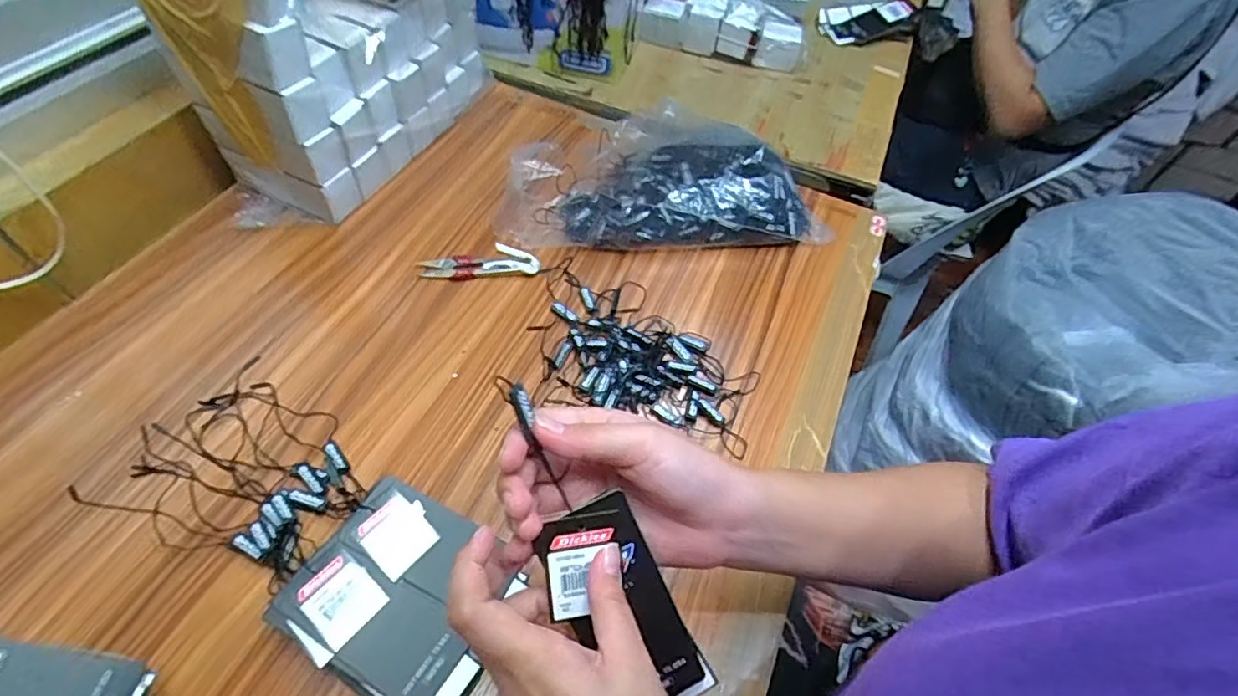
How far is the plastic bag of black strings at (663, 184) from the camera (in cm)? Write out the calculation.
Edge pixels: (499, 230), (821, 221)
Physical size ~ 32.1 cm
Size in pixels = sqrt((821 - 499)**2 + (230 - 221)**2) = 322 px
Focal length ~ 580 px
Distance from the camera = focal length * physical size / size in pixels = 580 * 32.1 / 322 = 57.8 cm
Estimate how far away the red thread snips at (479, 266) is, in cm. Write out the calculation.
Edge pixels: (417, 265), (537, 258)
Physical size ~ 11.1 cm
Size in pixels = sqrt((537 - 417)**2 + (265 - 258)**2) = 120 px
Distance from the camera = focal length * physical size / size in pixels = 580 * 11.1 / 120 = 53.6 cm
